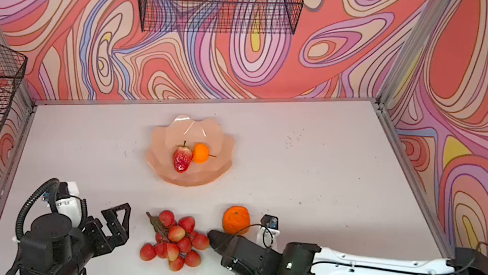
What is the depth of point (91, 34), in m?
1.093
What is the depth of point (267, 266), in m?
0.624
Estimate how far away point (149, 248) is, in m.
0.884
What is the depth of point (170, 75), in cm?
120.3
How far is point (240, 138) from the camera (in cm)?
111.2
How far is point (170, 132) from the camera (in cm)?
111.5
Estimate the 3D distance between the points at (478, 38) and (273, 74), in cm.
52.8
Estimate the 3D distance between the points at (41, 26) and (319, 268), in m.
0.950
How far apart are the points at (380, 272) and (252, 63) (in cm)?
80.2
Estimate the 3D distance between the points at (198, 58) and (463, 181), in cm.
77.7
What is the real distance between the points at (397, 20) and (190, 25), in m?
0.595
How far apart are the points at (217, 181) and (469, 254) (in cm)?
62.5
